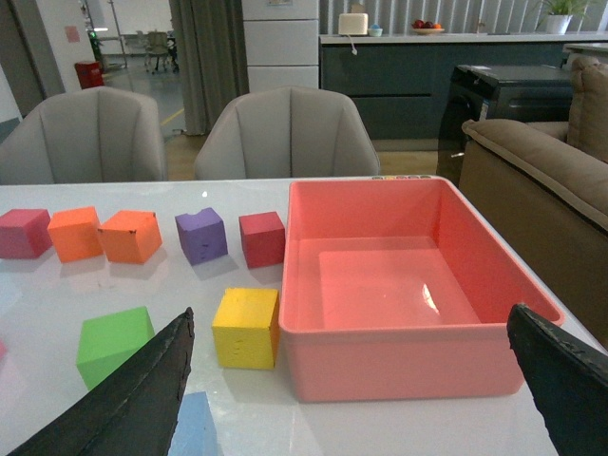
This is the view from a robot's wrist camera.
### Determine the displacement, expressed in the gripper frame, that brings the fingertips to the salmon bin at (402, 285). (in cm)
right 12.7 / down 25.8 / forward 34.3

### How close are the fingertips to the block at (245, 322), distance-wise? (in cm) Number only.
29.4

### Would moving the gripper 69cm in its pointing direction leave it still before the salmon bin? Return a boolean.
false

